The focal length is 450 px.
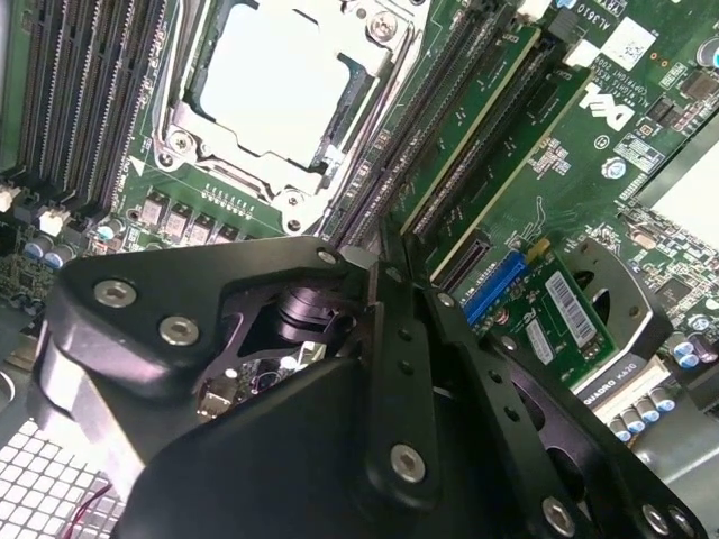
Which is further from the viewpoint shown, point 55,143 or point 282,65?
point 55,143

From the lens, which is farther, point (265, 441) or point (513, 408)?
point (513, 408)

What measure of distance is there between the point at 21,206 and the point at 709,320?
0.956 feet

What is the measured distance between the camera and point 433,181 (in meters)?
0.156

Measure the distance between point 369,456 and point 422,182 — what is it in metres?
0.118

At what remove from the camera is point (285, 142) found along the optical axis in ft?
0.528

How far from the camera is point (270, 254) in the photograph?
0.106 metres

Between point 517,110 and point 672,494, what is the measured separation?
118mm

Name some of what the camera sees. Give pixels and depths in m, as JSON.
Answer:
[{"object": "long thin green ram stick", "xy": [462, 126], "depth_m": 0.148}, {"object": "square silver processor", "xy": [282, 79], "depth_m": 0.149}]

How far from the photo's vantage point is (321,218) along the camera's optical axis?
18.2 cm

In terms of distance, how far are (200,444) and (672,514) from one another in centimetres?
8.7

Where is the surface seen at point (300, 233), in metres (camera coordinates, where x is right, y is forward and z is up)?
(-0.024, 0.187, 0.014)

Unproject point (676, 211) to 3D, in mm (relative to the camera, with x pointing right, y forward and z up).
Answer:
(116, 160, 20)

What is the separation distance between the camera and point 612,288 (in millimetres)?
134

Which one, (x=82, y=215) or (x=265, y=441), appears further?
(x=82, y=215)

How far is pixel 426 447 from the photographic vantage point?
6.9 centimetres

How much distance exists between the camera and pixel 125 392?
68 millimetres

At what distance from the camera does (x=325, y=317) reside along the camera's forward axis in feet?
0.384
